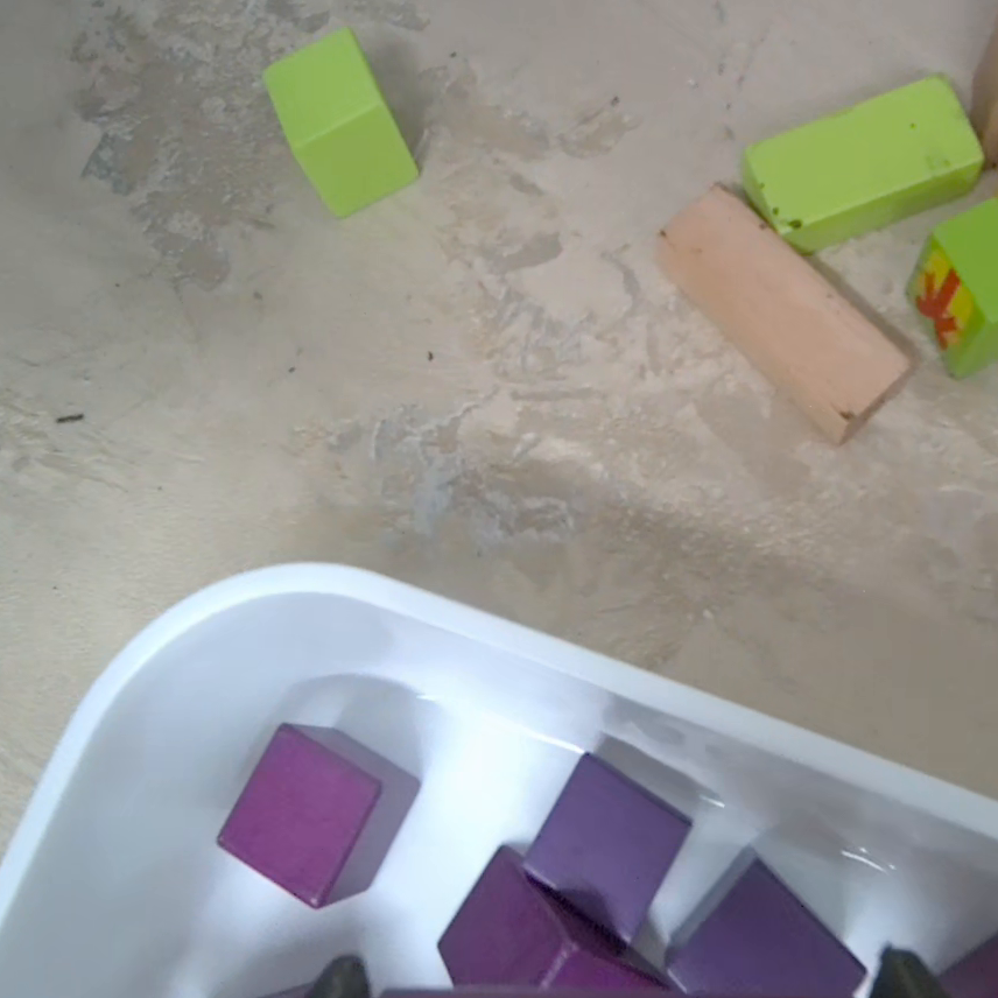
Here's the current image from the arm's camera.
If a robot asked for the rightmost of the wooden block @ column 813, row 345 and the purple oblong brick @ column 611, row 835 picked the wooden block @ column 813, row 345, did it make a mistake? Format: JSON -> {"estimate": "no"}
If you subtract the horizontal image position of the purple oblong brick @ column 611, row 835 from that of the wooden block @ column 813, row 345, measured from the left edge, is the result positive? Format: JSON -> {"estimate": "yes"}
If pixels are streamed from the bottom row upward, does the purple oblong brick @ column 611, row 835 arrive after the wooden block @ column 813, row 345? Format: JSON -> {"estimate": "no"}
